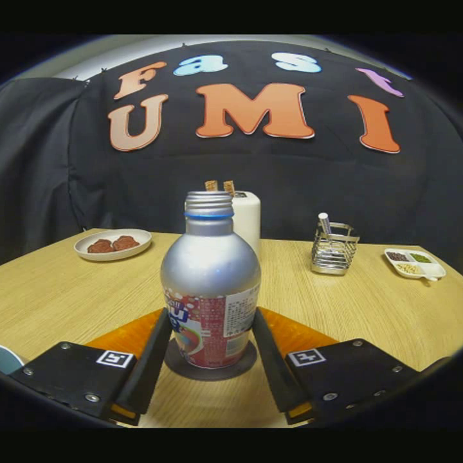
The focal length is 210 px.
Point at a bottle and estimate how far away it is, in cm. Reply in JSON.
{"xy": [209, 269], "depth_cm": 10.8}
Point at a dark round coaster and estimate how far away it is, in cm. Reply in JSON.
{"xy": [198, 373], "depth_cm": 14.6}
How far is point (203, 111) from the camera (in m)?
0.566
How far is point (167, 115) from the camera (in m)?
0.610
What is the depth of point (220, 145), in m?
0.586
